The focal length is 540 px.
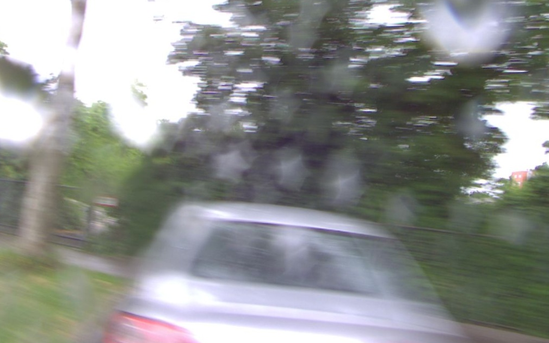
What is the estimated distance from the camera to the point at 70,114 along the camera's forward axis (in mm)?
7418

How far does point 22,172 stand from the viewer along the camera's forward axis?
51.0 feet

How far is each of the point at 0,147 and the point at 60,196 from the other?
8.87 m

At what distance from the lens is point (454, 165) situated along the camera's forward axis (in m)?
9.51

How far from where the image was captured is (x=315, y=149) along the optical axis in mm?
9316

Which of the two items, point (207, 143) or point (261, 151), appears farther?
point (207, 143)

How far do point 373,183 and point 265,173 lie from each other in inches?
82.1

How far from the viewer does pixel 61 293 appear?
6076 millimetres

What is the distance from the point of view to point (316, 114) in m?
9.44

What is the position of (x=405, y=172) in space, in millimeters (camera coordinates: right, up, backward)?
(2102, -26, -8763)

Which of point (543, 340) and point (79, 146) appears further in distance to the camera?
point (79, 146)

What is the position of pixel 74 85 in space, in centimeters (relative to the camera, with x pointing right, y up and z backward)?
(-276, 114, -743)

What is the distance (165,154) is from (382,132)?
503cm

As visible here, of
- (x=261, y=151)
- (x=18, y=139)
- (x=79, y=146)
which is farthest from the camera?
(x=79, y=146)

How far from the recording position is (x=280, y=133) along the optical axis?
928 cm

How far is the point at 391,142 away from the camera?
8856mm

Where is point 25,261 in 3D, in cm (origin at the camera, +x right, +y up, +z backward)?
(-339, -117, -710)

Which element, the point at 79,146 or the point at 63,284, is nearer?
the point at 63,284

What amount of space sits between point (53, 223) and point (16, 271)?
2.67ft

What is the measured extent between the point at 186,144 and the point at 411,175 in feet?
15.3

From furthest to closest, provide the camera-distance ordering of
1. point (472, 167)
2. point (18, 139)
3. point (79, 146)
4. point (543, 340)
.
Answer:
point (79, 146) → point (18, 139) → point (472, 167) → point (543, 340)

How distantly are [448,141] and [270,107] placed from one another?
3.16 metres

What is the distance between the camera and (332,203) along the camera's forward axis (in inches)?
364
